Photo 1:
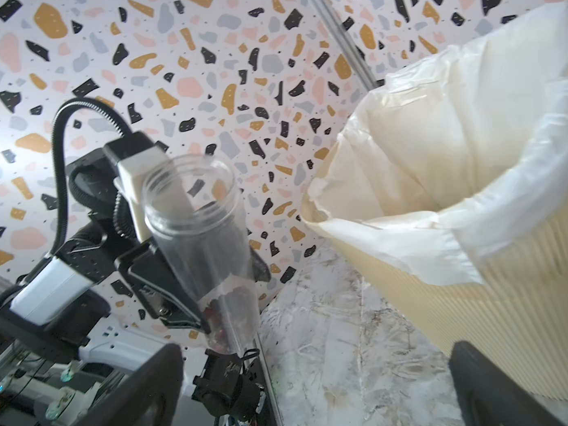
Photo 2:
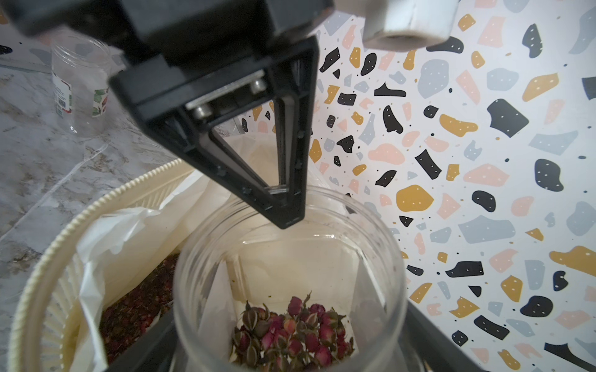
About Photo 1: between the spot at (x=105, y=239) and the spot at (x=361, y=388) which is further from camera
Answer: I think the spot at (x=361, y=388).
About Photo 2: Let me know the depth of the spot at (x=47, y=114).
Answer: 0.369 metres, roughly.
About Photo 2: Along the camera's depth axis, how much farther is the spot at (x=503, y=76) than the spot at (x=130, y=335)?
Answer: 0.046 metres behind.
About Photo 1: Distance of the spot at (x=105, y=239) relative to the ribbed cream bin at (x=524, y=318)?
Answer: About 0.422 metres, straight-line.
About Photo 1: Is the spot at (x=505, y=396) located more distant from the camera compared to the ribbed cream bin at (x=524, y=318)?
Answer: no
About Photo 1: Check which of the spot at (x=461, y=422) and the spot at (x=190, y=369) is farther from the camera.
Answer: The spot at (x=190, y=369).
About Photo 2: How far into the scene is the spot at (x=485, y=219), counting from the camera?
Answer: Maybe 0.365 metres.
